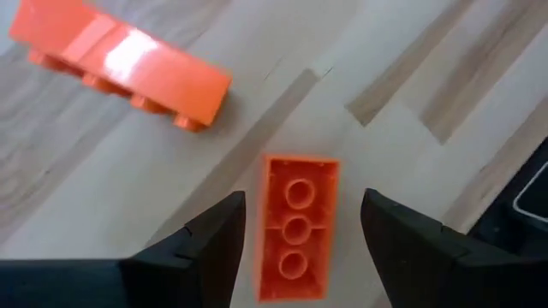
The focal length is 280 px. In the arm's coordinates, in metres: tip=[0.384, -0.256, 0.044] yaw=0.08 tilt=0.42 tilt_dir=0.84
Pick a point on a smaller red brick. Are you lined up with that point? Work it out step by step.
Smaller red brick: at (296, 224)
Where the gripper would land: (295, 201)
Gap right in the picture: about 0.000 m
Gap up in the picture: about -0.010 m
Picture right, in the arm's axes = (cos(yaw), sin(yaw)) = (cos(0.08), sin(0.08)) = (0.997, 0.080)
Picture up, in the arm's axes = (-sin(yaw), cos(yaw)) = (-0.080, 0.997)
Move = gap right * picture right + gap up * picture up = 0.000 * (0.997, 0.080) + (-0.010) * (-0.080, 0.997) = (0.001, -0.010) m
Goal = tip + move = (0.384, -0.256) + (0.001, -0.010) = (0.385, -0.266) m
Distance to move = sqrt(0.001^2 + (-0.010)^2) = 0.010 m
Lined up (within 0.02 m)? 0.010 < 0.02, so yes
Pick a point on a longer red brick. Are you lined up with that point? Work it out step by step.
Longer red brick: at (124, 62)
Where the gripper would land: (295, 201)
Gap right in the picture: about -0.063 m
Gap up in the picture: about 0.052 m
Picture right, in the arm's axes = (cos(yaw), sin(yaw)) = (cos(0.08), sin(0.08)) = (0.997, 0.080)
Picture up, in the arm's axes = (-sin(yaw), cos(yaw)) = (-0.080, 0.997)
Move = gap right * picture right + gap up * picture up = -0.063 * (0.997, 0.080) + 0.052 * (-0.080, 0.997) = (-0.067, 0.047) m
Goal = tip + move = (0.384, -0.256) + (-0.067, 0.047) = (0.317, -0.209) m
Distance to move = sqrt((-0.067)^2 + 0.047^2) = 0.082 m
Lined up (within 0.02 m)? 0.082 >= 0.02, so no
